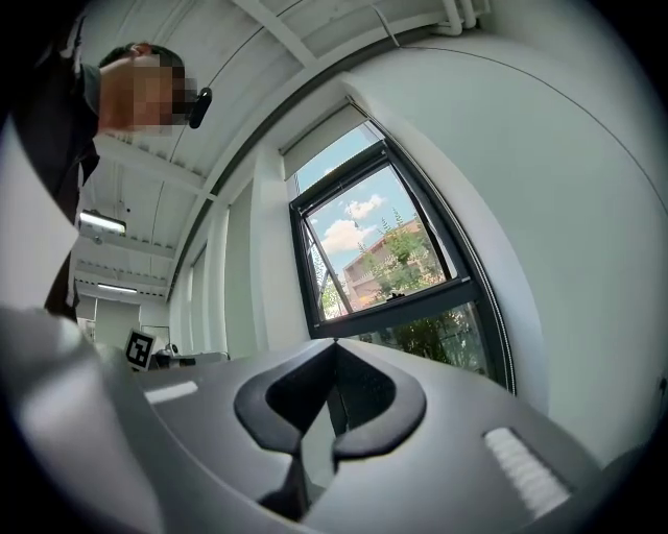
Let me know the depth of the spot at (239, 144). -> 106.4 cm
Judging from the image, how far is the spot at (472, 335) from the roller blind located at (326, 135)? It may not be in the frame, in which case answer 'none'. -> 140.9 cm
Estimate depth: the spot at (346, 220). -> 95.4 cm
